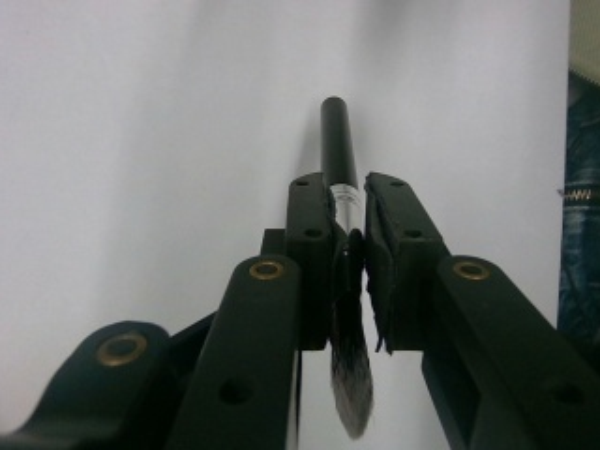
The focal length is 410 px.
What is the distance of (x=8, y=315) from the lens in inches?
7.52

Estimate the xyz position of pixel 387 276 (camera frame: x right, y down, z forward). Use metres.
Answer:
(0.018, 0.011, 0.084)

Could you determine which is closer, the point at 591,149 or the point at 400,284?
the point at 400,284

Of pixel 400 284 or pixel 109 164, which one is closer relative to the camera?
pixel 400 284

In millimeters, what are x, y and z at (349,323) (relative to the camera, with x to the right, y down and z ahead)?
(11, 22, 92)

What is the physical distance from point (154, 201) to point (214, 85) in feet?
0.209

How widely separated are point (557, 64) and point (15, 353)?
28.9 centimetres

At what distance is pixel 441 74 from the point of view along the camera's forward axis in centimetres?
19.4

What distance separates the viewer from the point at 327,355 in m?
0.178

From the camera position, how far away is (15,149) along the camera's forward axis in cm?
20.2

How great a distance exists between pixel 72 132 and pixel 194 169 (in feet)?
0.210

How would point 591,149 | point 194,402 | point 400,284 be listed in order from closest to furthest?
point 194,402, point 400,284, point 591,149

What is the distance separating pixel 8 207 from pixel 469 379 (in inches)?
8.52

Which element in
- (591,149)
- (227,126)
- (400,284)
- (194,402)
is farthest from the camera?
(591,149)

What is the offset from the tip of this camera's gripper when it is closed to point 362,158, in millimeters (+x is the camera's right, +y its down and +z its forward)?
(14, -38, 78)

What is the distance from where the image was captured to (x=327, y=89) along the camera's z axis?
0.644 ft

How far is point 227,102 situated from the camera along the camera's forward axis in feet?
0.652

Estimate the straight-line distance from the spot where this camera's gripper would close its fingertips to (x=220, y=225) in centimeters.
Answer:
9.4

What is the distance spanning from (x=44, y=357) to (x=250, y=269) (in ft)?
0.527

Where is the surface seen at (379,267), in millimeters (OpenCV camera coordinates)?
(18, 9, 89)

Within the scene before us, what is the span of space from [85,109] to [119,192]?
0.046 m

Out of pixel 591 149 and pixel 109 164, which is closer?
pixel 109 164

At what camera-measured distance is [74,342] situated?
0.614ft

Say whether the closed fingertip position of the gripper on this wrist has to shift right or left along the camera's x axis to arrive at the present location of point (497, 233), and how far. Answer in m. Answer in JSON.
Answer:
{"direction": "right", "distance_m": 0.075}

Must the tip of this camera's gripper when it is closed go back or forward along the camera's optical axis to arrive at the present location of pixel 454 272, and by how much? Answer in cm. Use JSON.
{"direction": "back", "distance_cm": 3.8}

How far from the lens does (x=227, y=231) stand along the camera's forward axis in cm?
19.0

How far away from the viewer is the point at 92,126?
20.1 centimetres
